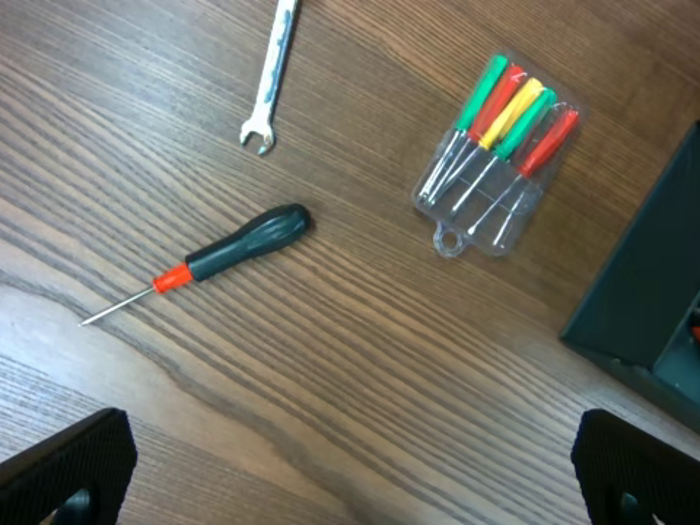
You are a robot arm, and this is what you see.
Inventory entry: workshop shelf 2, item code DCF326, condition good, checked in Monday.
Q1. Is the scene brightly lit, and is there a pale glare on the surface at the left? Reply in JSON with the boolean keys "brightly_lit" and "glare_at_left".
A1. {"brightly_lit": true, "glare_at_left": true}

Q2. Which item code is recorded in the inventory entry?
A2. Item code DCF326

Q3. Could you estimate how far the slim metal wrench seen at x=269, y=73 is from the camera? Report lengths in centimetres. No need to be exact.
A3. 28 cm

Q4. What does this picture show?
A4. A wrist or gripper camera looks down on a wood-grain surface holding a screwdriver, an open-ended wrench, a clear case of small colourful-handled tools and part of a dark box, with black gripper fingers at the lower corners.

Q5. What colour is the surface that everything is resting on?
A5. The surface is brown.

